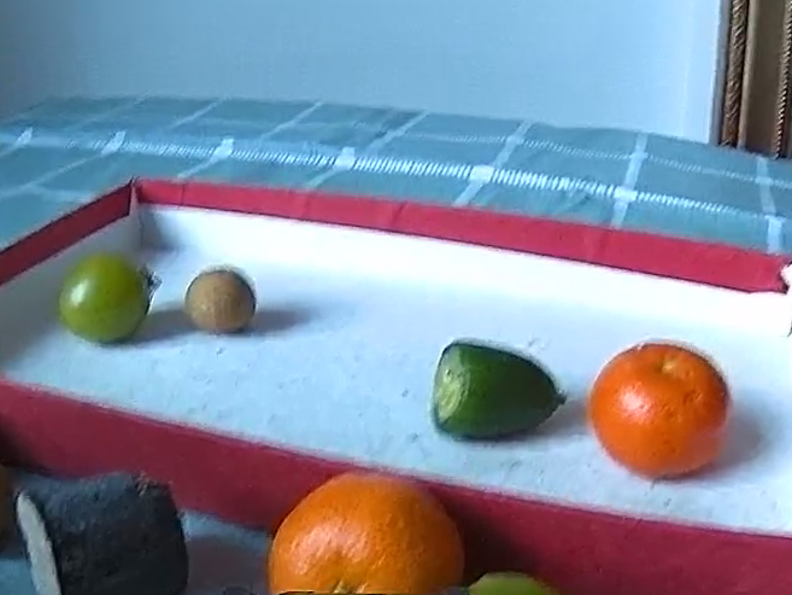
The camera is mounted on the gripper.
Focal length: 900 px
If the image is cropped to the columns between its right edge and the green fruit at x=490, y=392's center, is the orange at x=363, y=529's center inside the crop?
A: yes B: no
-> B
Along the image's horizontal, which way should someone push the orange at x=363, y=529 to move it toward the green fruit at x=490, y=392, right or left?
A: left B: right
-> B
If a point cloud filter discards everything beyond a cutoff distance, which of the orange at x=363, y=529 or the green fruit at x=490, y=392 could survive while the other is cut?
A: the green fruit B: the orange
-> B
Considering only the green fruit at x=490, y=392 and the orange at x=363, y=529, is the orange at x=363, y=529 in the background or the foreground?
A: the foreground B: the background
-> A
